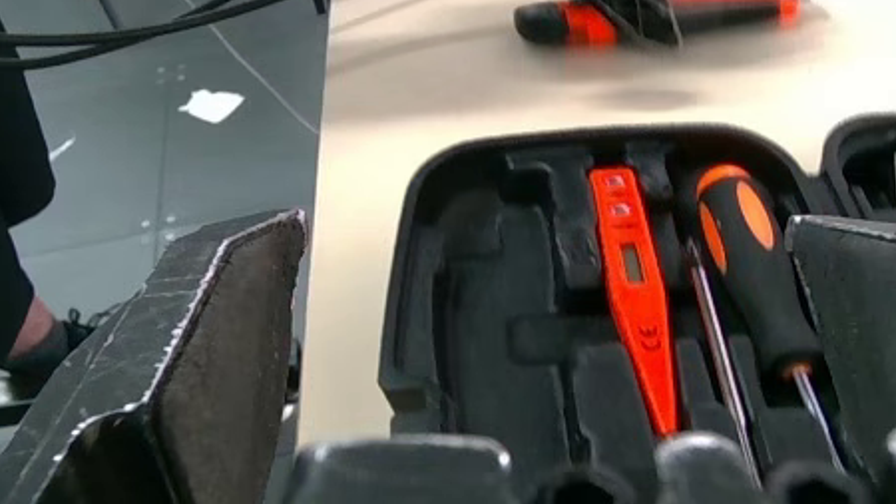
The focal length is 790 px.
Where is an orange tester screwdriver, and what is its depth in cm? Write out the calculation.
Location: (632, 297)
Opposite edges: (609, 306), (668, 294)
Apparent size = sqrt((668 - 609)**2 + (306 - 294)**2) = 60 px
True size ~ 1.9 cm
Distance = focal length * true size / apparent size = 790 * 1.9 / 60 = 25.0 cm
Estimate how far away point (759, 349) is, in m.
0.237
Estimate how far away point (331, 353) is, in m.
0.277
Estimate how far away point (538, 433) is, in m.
0.237
